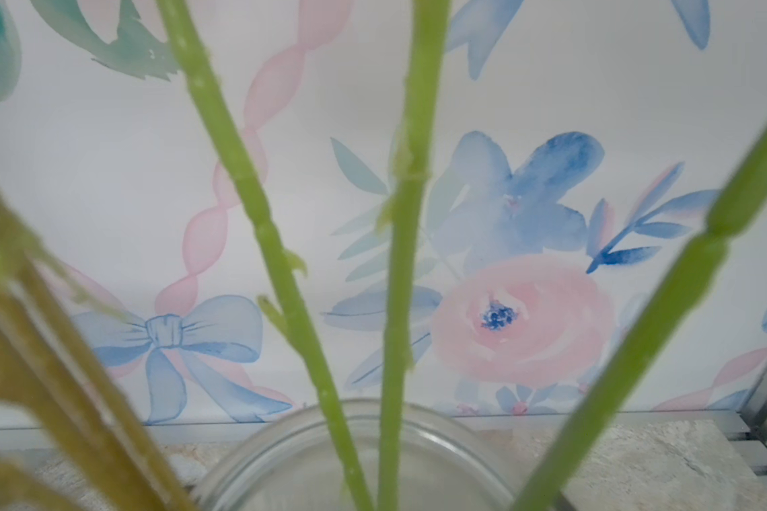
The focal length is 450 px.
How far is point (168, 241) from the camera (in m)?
0.305
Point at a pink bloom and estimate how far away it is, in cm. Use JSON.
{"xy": [524, 324], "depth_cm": 35.4}
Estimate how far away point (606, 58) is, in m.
0.259
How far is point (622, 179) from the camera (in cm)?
29.7
